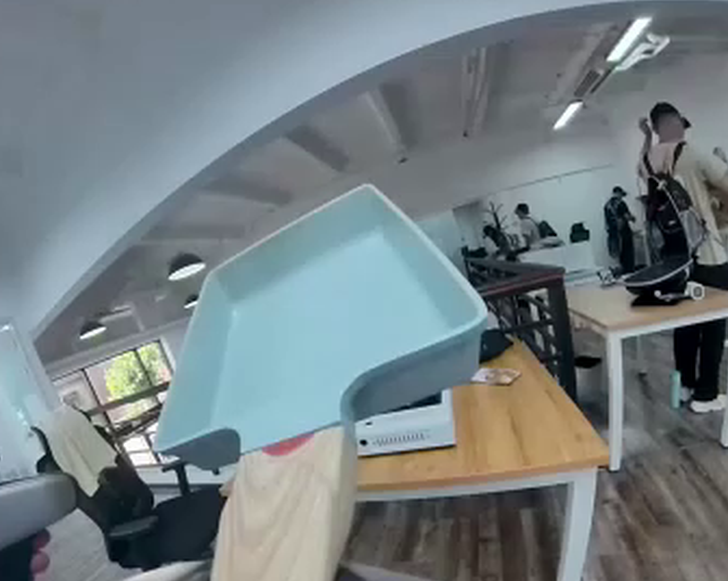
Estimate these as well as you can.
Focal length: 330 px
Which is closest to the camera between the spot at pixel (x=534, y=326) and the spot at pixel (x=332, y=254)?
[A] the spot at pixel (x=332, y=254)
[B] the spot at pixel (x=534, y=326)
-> A
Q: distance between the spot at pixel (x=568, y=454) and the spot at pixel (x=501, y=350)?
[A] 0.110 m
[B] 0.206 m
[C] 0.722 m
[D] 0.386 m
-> C
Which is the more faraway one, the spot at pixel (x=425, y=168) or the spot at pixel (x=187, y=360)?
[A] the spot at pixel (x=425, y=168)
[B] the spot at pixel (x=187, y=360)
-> A
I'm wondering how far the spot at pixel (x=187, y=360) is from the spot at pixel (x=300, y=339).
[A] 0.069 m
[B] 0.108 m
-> A
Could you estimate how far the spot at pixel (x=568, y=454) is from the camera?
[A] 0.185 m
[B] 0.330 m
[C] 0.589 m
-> C
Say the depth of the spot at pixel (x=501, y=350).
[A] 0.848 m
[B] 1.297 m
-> B
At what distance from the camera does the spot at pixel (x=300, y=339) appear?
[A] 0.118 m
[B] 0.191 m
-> B
